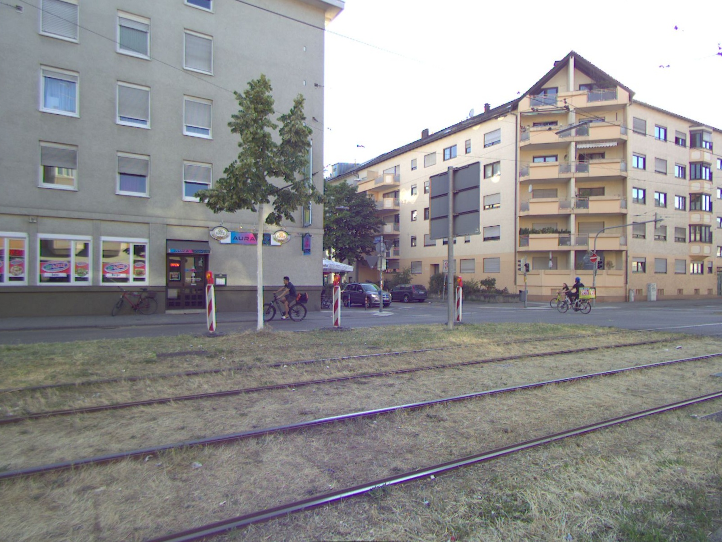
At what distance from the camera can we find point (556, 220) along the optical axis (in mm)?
37456

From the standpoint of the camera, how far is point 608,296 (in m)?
35.2

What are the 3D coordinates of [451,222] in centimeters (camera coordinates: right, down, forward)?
(250, -127, 1224)

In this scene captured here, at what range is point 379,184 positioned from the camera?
53707mm

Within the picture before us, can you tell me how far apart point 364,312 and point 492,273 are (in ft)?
74.4

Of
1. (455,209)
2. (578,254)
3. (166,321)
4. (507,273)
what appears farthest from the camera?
(507,273)

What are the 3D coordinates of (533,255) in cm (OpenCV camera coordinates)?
(1466, -128, 3793)

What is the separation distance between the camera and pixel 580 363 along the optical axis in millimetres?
7441

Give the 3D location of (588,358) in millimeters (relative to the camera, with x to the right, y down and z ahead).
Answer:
(4044, 1491, 7892)

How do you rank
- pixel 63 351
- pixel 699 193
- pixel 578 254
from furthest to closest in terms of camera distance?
pixel 699 193 → pixel 578 254 → pixel 63 351

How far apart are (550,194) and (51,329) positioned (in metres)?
33.9

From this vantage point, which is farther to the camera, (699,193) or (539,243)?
(699,193)

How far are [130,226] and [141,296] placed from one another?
278 cm

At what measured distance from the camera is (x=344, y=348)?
8.62 meters

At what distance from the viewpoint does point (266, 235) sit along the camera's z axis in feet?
68.3

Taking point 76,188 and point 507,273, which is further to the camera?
point 507,273

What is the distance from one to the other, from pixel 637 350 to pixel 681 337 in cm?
290

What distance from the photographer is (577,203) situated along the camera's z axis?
35.2 metres

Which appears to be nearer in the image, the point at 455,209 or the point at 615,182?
the point at 455,209

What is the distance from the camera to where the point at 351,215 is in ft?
153

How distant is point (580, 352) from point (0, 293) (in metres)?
18.6

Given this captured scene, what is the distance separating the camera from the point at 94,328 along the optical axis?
13.0 meters

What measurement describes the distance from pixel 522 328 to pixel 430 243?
1404 inches
